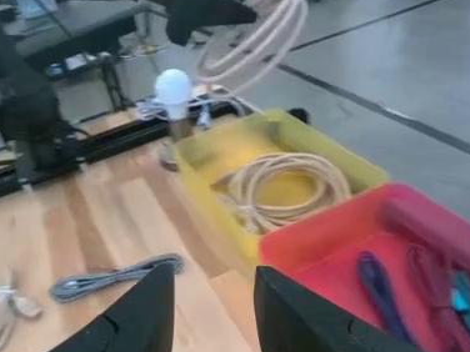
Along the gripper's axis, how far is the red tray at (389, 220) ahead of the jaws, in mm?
about 341 millimeters
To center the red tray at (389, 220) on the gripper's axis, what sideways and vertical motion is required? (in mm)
231 millimeters right, 116 millimeters down
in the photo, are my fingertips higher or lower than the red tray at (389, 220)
lower
